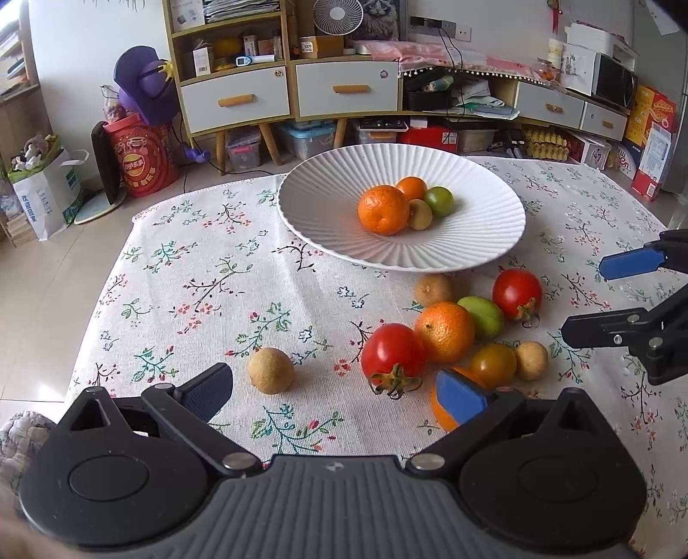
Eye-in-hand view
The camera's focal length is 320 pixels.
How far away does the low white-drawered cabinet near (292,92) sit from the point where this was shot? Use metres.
0.911

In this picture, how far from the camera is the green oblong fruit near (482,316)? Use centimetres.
18.2

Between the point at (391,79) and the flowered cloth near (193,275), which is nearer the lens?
flowered cloth near (193,275)

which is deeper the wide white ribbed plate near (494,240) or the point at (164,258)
point at (164,258)

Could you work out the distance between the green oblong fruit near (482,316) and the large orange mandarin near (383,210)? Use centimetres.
11.0

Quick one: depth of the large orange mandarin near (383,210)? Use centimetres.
23.8

